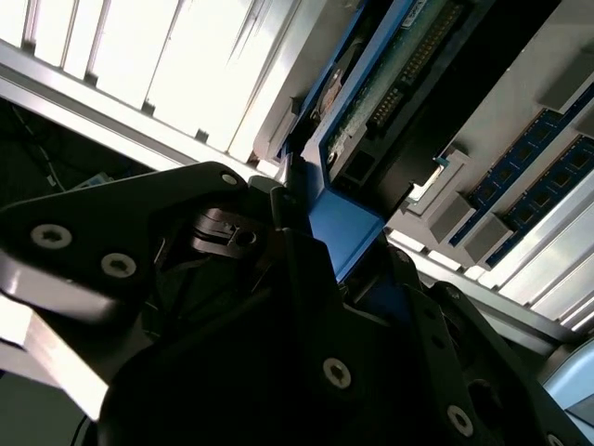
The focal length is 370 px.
Tell me the distance from the viewpoint to the point at (214, 66).
Options: 2 in | 9 in | 18 in | 5 in
=> 9 in
Tell me the distance from the viewpoint to the point at (350, 222).
Options: 5 in | 7 in
=> 5 in
Tell me the distance from the viewpoint to the point at (418, 299).
Options: 4 in | 7 in
=> 4 in
Tell me the distance from the viewpoint to the point at (77, 227).
Options: 3 in | 2 in | 1 in | 5 in
=> 3 in
Tell me the distance from the viewpoint to the point at (249, 28).
Options: 19 in | 9 in
=> 9 in
Tell me the distance from the viewpoint to the point at (316, 211).
Options: 5 in | 9 in
=> 5 in
